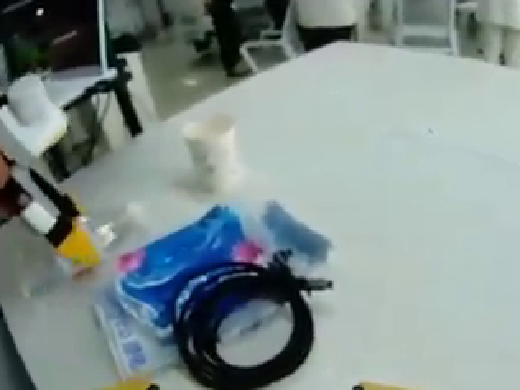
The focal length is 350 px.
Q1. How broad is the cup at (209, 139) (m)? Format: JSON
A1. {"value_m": 0.056}

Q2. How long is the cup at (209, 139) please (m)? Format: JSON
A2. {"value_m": 0.097}

